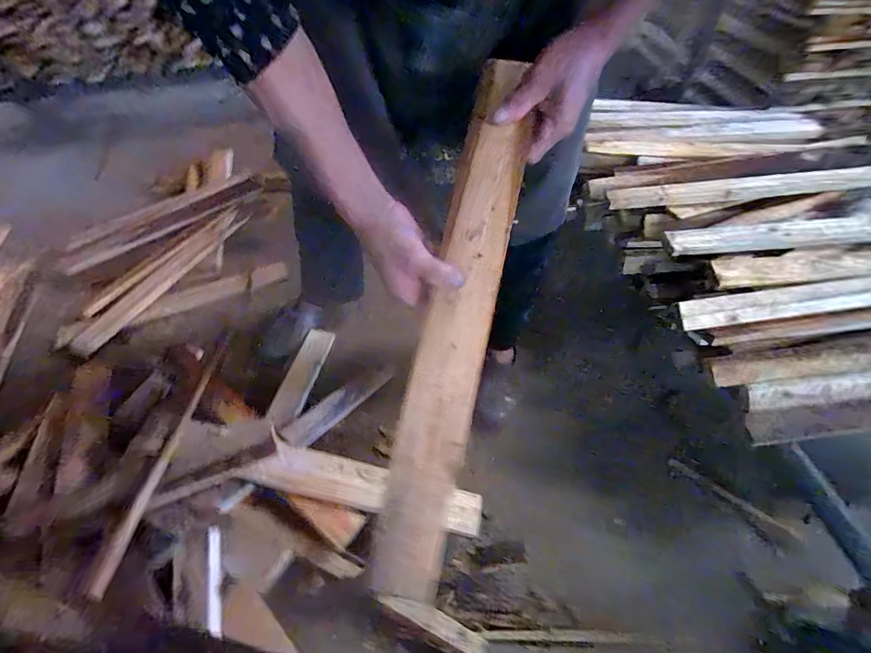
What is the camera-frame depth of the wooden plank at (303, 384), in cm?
76.2
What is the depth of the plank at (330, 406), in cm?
72.2
